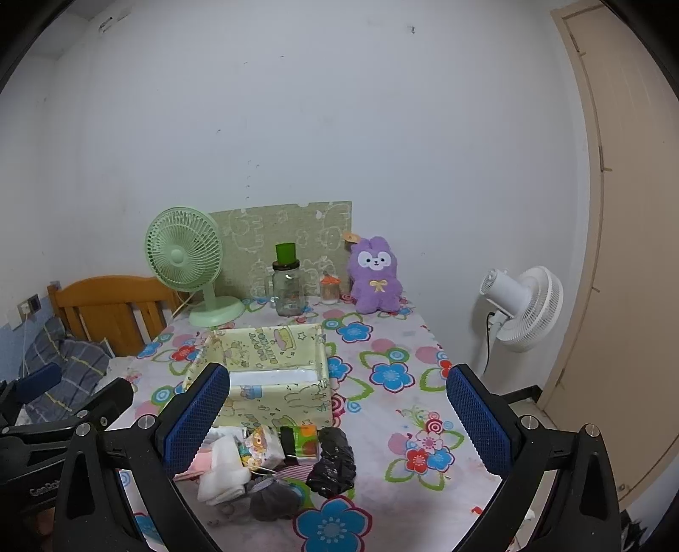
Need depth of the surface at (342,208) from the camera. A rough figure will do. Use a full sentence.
In this image, the depth of the surface at (342,208) is roughly 72 cm.
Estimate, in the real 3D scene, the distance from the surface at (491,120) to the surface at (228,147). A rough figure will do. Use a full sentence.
The vector from the surface at (491,120) to the surface at (228,147) has a length of 84 cm.
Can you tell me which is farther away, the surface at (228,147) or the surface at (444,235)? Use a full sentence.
Of the surface at (228,147) and the surface at (444,235), the one sitting further away is the surface at (444,235).
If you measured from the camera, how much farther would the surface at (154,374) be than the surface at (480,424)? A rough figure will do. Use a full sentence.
Relative to the camera, the surface at (154,374) is deeper than the surface at (480,424) by 36 cm.
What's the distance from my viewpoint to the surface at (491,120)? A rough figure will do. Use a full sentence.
The surface at (491,120) appears at a camera distance of 62 cm.
